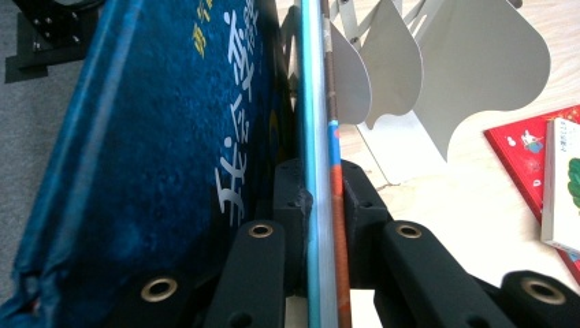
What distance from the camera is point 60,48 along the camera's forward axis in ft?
3.838

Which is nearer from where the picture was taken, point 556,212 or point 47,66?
point 556,212

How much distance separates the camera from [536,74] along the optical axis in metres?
0.245

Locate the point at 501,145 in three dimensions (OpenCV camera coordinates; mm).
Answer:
(274, -24, 382)

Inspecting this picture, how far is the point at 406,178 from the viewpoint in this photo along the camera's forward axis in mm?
363

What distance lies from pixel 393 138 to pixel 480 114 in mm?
142

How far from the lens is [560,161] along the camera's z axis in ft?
1.192

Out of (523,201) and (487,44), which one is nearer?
(487,44)

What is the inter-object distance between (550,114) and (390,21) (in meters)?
0.312

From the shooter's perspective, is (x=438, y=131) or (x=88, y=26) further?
(x=88, y=26)

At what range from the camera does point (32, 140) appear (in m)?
1.026

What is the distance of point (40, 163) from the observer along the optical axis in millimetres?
994

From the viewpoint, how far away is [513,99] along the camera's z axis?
0.270 metres

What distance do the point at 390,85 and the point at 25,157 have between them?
1.220 m

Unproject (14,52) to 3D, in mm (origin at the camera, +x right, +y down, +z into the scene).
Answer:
(-1086, -441, 1164)

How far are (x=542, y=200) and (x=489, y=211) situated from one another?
2.60 inches

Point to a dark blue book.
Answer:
(157,137)

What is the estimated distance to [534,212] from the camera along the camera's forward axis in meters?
0.358
